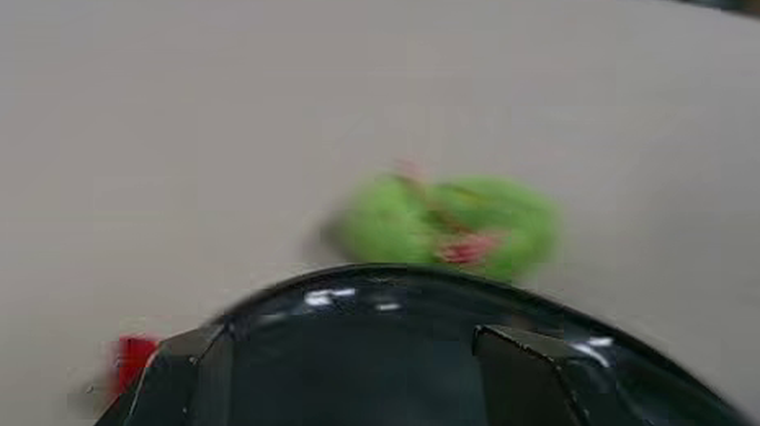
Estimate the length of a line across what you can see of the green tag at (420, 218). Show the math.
True span ≈ 9.0 cm
Edges: (343, 208), (557, 238)
Apparent span = √((557 - 343)² + (238 - 208)²) = 216 px
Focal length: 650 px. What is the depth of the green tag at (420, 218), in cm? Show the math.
Distance = focal length · true span / apparent span = 650 · 9.0 / 216 = 27.1 cm
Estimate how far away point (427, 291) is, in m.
0.225
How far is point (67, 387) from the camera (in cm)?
19.8
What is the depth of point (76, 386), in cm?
19.9
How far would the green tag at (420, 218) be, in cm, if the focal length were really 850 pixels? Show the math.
Distance = focal length · true span / apparent span = 850 · 9.0 / 216 = 35.4 cm
